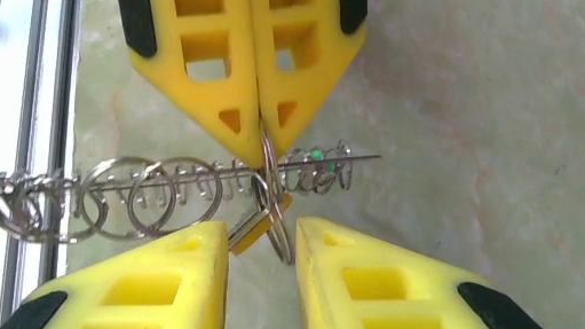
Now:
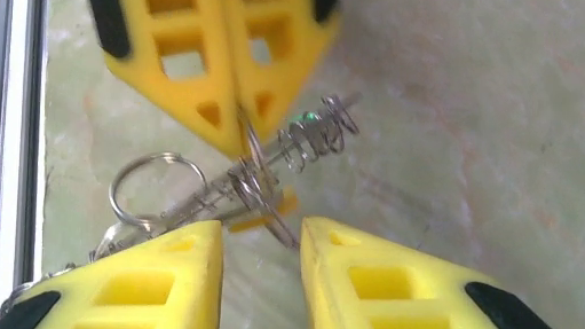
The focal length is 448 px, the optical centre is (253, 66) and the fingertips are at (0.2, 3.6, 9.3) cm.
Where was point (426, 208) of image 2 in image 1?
[438, 224]
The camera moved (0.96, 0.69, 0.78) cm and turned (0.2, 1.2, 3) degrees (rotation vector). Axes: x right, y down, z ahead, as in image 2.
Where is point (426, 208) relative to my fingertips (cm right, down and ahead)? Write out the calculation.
Match in image 1: (438, 224)
Lens distortion: small
Corrected for the turn = (438, 224) rotated by (-0.2, -1.2, -3) degrees = (435, 215)
Shift in x = 435 - 426 = 9 px, too small to triangulate
Estimated depth ≈ 28.3 cm
Right of the camera = (x - centre x) · depth / focal length = (426 - 253) · 28.3 / 448 = 10.9 cm
Down from the camera = (y - centre y) · depth / focal length = (208 - 66) · 28.3 / 448 = 9.0 cm
From the fingertips = (right, down, depth) - fingertips = (10.9, 9.0, 28.3) - (0.2, 3.6, 9.3) = (10.7, 5.4, 19.0) cm
Is that point where the fingertips would close? no
